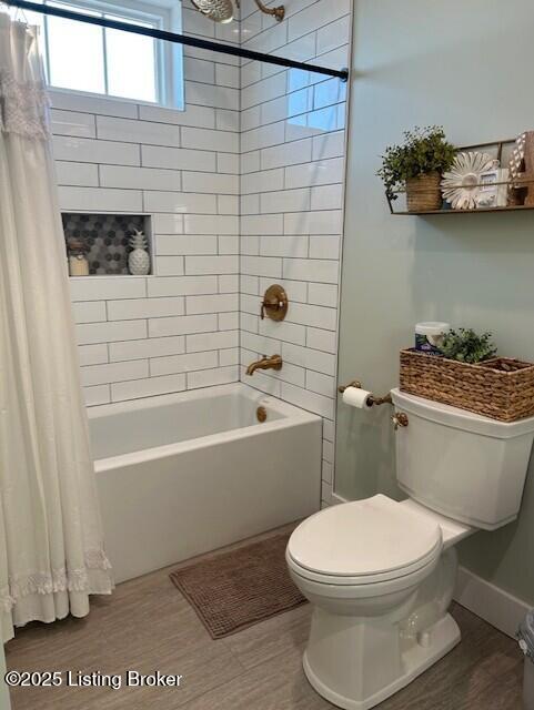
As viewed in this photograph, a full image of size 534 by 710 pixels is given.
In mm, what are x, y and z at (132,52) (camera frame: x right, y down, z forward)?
(-682, -1536, 2682)

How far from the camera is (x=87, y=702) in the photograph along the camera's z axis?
5.27 feet

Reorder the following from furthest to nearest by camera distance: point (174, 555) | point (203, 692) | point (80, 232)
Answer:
point (80, 232) → point (174, 555) → point (203, 692)

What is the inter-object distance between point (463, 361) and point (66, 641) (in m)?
1.66

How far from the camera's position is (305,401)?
2645mm

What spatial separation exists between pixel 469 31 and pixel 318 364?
143cm

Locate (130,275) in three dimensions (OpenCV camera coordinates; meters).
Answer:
(-0.70, -0.41, 2.71)

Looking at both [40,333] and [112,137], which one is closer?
[40,333]

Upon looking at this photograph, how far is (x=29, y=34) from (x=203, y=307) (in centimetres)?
158

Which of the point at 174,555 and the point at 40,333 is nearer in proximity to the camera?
the point at 40,333

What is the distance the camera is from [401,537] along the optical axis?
5.24ft

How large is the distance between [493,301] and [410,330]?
370 millimetres

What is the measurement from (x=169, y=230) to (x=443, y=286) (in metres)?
1.48

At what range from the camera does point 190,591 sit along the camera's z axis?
209 cm

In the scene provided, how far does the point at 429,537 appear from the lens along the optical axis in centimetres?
160

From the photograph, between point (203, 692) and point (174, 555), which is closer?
point (203, 692)

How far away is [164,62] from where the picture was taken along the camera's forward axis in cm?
272

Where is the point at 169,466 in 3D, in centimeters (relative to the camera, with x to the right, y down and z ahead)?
(-40, 46, 217)

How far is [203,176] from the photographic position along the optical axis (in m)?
2.81

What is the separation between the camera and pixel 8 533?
1716 mm

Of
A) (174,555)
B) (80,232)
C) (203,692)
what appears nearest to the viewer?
(203,692)

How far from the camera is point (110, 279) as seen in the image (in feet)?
8.64

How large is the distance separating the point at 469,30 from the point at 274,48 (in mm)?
1123
